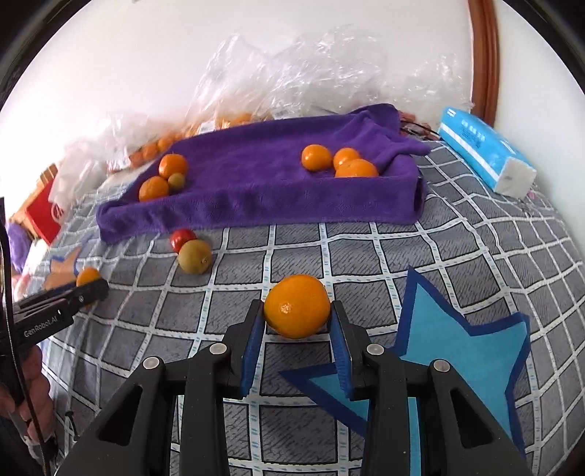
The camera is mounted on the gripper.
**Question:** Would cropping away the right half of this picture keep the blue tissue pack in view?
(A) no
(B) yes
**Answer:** (A)

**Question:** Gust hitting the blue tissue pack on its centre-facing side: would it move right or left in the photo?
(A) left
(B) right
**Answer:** (B)

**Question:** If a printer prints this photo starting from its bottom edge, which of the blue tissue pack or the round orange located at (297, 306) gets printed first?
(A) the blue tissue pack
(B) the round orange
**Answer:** (B)

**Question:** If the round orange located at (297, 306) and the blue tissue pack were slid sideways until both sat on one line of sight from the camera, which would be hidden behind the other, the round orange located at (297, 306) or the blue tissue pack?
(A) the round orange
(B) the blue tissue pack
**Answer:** (B)

